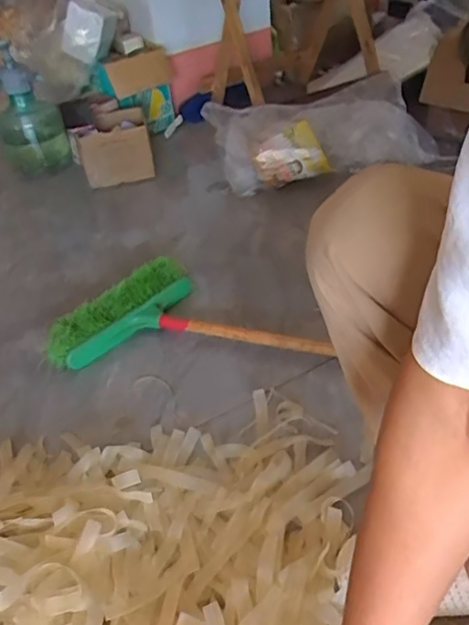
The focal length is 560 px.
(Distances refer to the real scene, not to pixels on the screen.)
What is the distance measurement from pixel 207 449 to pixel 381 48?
1143mm

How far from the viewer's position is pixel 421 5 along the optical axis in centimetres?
141.0

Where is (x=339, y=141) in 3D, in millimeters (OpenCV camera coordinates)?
(224, -365, 1215)

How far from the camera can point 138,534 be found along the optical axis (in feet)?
2.179

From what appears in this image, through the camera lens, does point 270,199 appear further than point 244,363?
Yes

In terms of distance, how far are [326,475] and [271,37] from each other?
139.4 centimetres

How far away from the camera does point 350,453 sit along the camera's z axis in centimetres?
73.9

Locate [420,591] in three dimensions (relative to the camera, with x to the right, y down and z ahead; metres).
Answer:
(0.112, 0.169, 0.340)

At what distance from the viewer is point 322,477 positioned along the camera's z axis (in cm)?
69.4

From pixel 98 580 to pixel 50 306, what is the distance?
631 millimetres

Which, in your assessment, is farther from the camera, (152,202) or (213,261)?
(152,202)

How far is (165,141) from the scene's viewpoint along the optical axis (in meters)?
1.531

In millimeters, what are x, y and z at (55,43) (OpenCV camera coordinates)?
(-470, -704, 1480)

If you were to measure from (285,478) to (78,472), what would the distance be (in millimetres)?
259

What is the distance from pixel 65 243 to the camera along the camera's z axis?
1.318 metres

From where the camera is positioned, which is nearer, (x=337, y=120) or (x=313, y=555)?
(x=313, y=555)

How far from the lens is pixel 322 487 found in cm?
68.1

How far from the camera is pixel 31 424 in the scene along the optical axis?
0.817 meters

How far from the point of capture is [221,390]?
847 mm

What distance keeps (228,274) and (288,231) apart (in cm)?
17.0

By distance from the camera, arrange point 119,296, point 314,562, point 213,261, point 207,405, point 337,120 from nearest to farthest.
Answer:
point 314,562 → point 207,405 → point 119,296 → point 213,261 → point 337,120

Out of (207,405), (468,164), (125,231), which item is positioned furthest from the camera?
(125,231)

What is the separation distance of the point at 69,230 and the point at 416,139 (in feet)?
2.674
